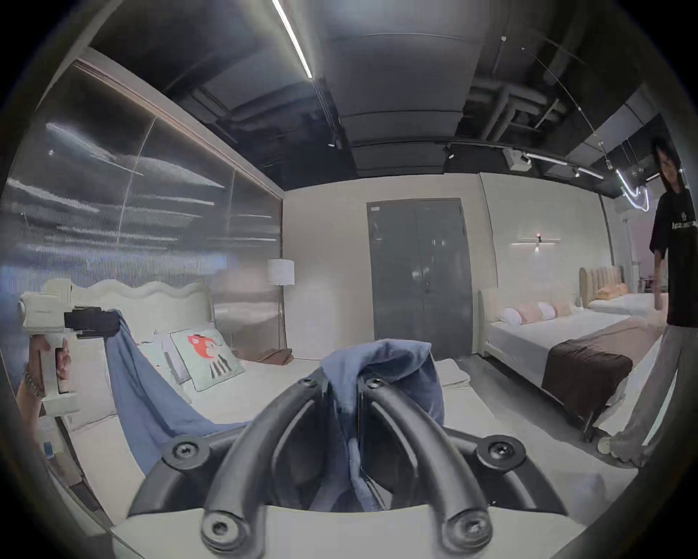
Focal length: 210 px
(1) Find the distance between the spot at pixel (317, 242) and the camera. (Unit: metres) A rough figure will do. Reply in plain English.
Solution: Relative to the camera, the spot at pixel (317, 242) sits at a depth of 3.1 meters.
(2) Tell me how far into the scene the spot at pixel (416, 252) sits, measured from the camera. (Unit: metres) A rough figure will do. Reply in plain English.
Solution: Seen from the camera, the spot at pixel (416, 252) lies at a depth of 2.8 meters.
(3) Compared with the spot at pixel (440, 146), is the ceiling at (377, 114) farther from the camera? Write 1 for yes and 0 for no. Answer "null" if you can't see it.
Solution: 0
